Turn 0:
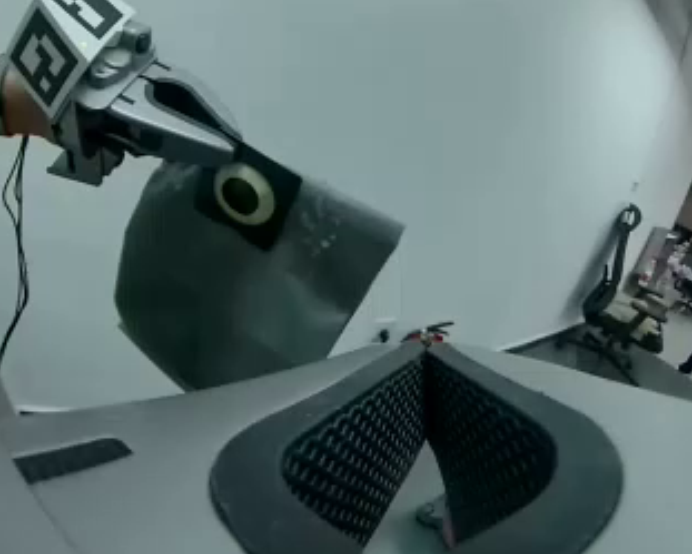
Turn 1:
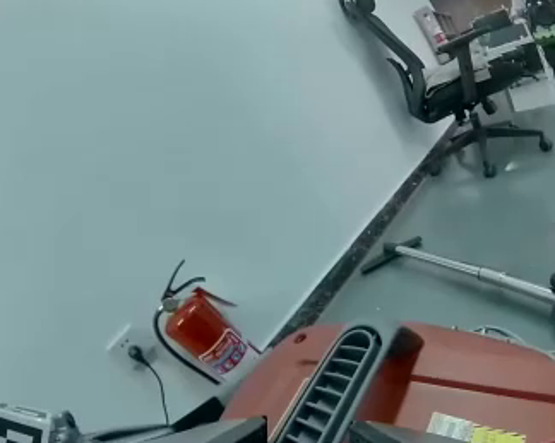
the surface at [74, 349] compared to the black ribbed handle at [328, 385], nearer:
The black ribbed handle at [328, 385]
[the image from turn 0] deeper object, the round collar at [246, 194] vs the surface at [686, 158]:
The surface at [686, 158]
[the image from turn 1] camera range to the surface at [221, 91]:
80.8 cm
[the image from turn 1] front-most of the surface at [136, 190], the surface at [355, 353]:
The surface at [355, 353]
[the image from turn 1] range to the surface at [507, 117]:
132.2 cm
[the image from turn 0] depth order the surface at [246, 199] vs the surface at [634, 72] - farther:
The surface at [634, 72]
